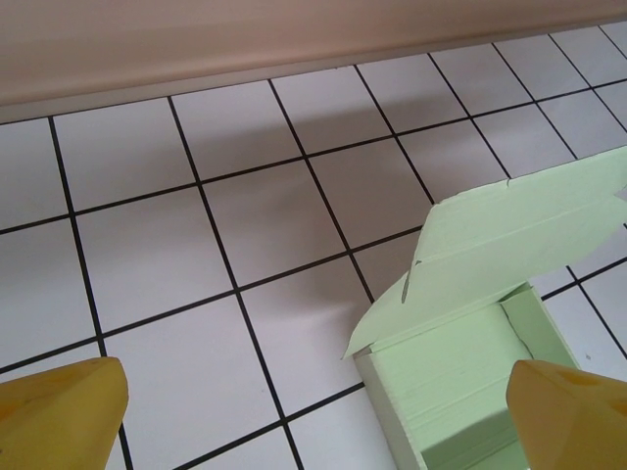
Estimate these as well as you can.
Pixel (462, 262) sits 8.2 inches from the camera.
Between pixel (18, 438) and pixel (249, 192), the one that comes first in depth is pixel (18, 438).
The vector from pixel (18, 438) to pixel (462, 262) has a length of 7.7 inches.
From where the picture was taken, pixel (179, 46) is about 14.1 inches away.
